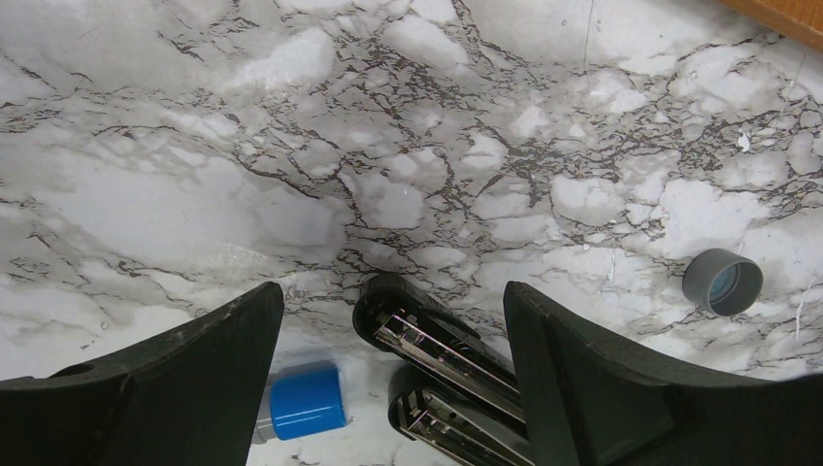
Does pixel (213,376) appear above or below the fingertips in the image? below
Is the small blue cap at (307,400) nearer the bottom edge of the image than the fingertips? yes
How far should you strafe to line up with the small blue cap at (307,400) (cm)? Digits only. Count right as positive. -4.1
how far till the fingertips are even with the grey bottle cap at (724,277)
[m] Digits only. 0.045
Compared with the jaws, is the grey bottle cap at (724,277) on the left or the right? right
